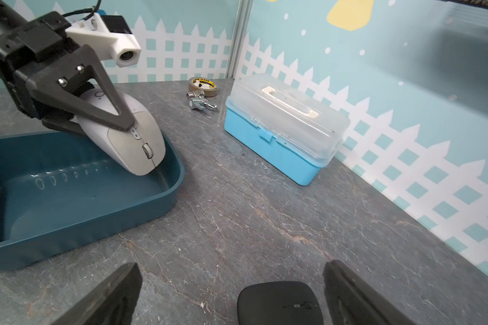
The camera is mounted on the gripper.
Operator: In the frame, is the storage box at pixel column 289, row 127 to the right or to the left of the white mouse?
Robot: right
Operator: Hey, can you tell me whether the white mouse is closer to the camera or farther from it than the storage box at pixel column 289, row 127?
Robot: closer
